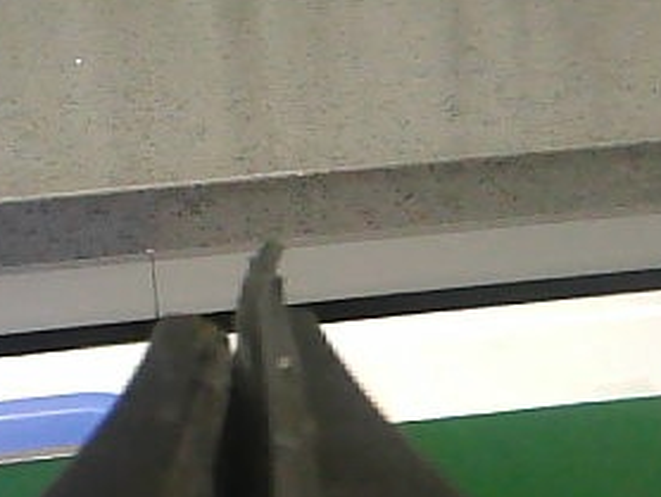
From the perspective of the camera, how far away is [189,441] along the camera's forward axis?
9.2cm

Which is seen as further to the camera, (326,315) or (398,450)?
(326,315)

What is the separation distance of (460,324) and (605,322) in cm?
7.6

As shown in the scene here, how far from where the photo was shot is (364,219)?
0.62 meters

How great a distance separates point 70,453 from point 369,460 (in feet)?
1.27

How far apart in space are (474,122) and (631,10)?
8.23 inches

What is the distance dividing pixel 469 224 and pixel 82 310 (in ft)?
0.70

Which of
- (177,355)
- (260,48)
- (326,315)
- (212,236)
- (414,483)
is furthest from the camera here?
(260,48)

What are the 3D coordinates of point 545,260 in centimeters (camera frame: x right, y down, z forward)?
(11.8, 0.6, 65.9)

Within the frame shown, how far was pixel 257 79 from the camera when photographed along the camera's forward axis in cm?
72.0

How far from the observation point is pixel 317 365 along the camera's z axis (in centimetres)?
10.4

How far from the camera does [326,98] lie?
0.69 metres

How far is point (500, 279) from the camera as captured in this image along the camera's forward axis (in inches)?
26.05

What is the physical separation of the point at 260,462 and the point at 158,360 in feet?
0.05

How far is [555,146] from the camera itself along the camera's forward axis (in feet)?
2.03

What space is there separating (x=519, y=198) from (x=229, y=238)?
0.508ft

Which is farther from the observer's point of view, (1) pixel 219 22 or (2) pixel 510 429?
(1) pixel 219 22

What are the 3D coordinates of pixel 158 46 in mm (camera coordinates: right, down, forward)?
(-117, -137, 779)

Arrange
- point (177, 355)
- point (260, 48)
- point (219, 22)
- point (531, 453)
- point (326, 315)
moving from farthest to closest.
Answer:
1. point (219, 22)
2. point (260, 48)
3. point (326, 315)
4. point (531, 453)
5. point (177, 355)

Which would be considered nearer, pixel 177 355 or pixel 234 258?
pixel 177 355

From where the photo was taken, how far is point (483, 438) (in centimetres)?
46.3

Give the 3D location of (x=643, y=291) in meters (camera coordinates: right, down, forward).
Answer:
(0.173, 0.022, 0.677)

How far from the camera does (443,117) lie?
25.92 inches
